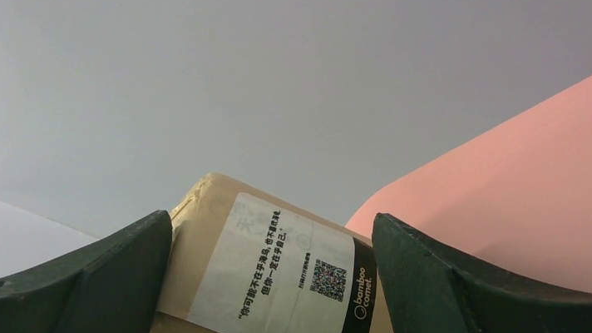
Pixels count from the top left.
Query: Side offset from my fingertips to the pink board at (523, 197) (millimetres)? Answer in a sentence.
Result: I'd say 98 mm to the right.
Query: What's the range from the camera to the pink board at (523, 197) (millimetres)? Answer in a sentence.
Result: It's roughly 139 mm from the lens.
